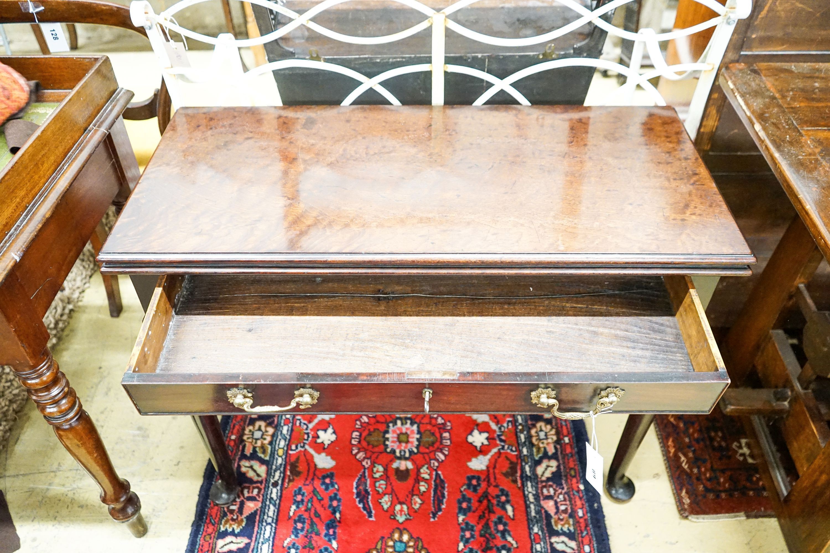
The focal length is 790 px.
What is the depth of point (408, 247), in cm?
100.9
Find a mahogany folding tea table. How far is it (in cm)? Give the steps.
Pixel: (427, 265)
Endpoints: (99, 260), (746, 265)
Apparent span = √((746 − 99)² + (265 − 260)²) = 647 px
Real span ≈ 89.7 cm
Depth = focal length × real span / apparent span = 790 × 89.7 / 647 = 109.5 cm
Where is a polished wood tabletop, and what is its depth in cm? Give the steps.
Pixel: (427, 196)
Endpoints: (129, 201), (721, 201)
Apparent span = 721 − 129 = 592 px
Real span ≈ 82.0 cm
Depth = focal length × real span / apparent span = 790 × 82.0 / 592 = 109.4 cm
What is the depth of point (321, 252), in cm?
100.4
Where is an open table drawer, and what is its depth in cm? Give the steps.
Pixel: (426, 345)
Endpoints: (135, 345), (716, 349)
Apparent span = √((716 − 135)² + (349 − 345)²) = 581 px
Real span ≈ 80.7 cm
Depth = focal length × real span / apparent span = 790 × 80.7 / 581 = 109.7 cm
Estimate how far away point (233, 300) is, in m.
1.16
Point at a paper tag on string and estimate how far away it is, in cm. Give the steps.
Pixel: (593, 458)
Endpoints: (592, 413), (600, 494)
Apparent span = √((600 − 592)² + (494 − 413)²) = 81 px
Real span ≈ 11.6 cm
Depth = focal length × real span / apparent span = 790 × 11.6 / 81 = 113.1 cm
